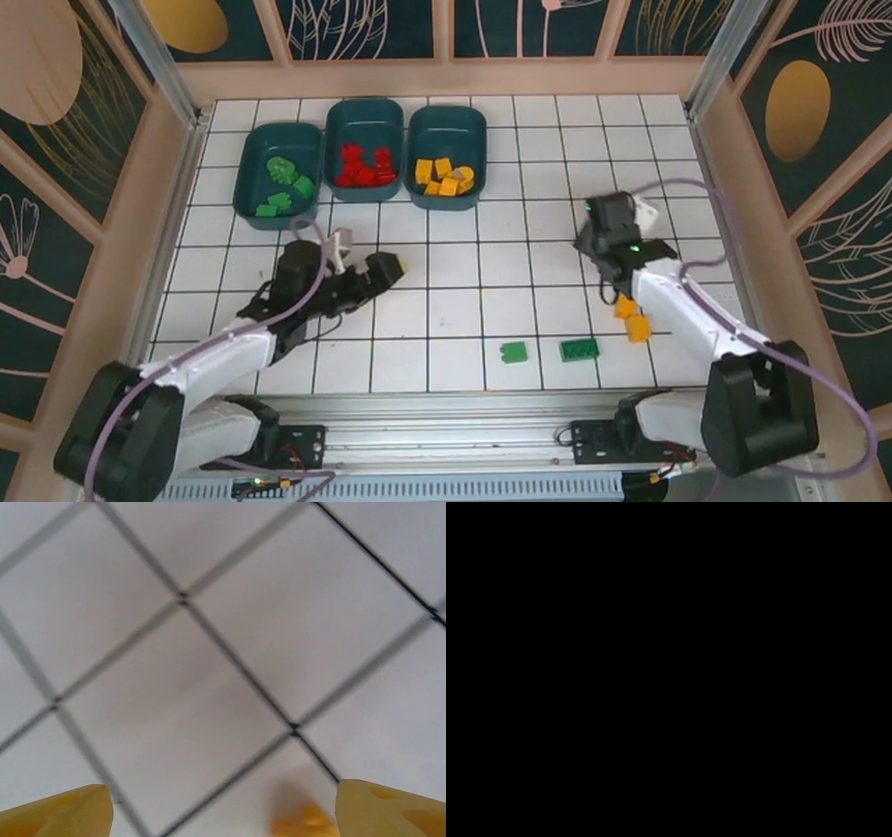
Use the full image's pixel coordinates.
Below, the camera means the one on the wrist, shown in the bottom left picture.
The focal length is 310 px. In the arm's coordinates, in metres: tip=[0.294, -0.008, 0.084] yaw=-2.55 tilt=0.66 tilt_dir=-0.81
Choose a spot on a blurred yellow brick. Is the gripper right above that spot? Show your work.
Blurred yellow brick: at (302, 835)
Where the gripper would land: (239, 775)
Error right in the image ≈ 0.028 m
Error up in the image ≈ -0.024 m
Image right, in the arm's axes = (cos(yaw), sin(yaw)) = (cos(-2.55), sin(-2.55)) = (-0.830, -0.558)
Image up, in the arm's axes = (-sin(yaw), cos(yaw)) = (0.558, -0.830)
Move = error right × image right + error up × image up = 0.028 × (-0.830, -0.558) + (-0.024) × (0.558, -0.830) = (-0.037, 0.004) m
Target = tip + move = (0.294, -0.008) + (-0.037, 0.004) = (0.257, -0.004) m
Distance to move = √((-0.037)² + 0.004²) = 0.037 m
Lined up (within 0.02 m)? 0.037 ≥ 0.02, so no
